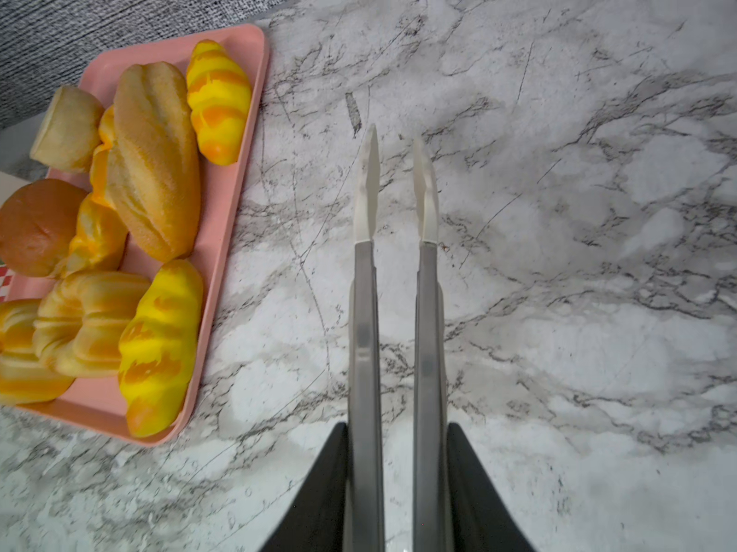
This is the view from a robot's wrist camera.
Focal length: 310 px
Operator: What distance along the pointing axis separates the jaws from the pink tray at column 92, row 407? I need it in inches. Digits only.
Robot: 5.5
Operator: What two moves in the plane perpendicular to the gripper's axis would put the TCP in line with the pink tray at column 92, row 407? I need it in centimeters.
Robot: 27.9 to the left, 14.9 down
